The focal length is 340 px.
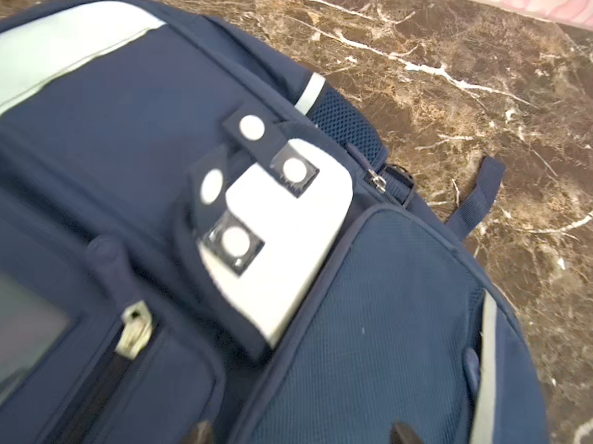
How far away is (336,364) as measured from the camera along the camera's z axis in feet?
0.515

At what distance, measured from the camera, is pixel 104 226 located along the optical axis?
0.493 ft

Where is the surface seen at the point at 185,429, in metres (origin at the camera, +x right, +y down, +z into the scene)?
(-0.046, 0.082, 0.138)

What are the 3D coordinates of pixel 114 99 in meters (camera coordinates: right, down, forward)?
(-0.091, -0.057, 0.177)

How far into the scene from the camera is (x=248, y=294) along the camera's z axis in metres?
0.157

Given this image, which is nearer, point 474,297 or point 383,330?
point 383,330

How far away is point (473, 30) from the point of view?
1.475 ft

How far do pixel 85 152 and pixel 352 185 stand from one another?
13.8 centimetres

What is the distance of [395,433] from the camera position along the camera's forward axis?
0.087 metres

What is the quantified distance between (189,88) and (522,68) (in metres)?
0.456

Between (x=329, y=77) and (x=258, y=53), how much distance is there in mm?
114

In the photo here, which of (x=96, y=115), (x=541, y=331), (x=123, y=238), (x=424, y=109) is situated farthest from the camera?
(x=424, y=109)

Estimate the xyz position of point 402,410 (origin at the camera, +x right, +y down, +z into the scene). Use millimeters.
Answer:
(52, 87, 162)

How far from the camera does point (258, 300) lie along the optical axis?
159mm

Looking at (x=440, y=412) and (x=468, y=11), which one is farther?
(x=468, y=11)

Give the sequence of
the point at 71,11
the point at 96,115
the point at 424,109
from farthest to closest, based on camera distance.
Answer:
1. the point at 424,109
2. the point at 71,11
3. the point at 96,115

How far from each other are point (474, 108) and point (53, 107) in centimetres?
39.9

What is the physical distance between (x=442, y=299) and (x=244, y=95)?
0.165 meters

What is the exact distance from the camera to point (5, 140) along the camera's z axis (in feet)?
0.490

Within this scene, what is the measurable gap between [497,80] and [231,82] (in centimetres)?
37.0

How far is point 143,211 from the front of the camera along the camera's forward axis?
15.8cm

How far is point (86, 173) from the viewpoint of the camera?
0.512 feet

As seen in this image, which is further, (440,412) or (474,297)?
(474,297)
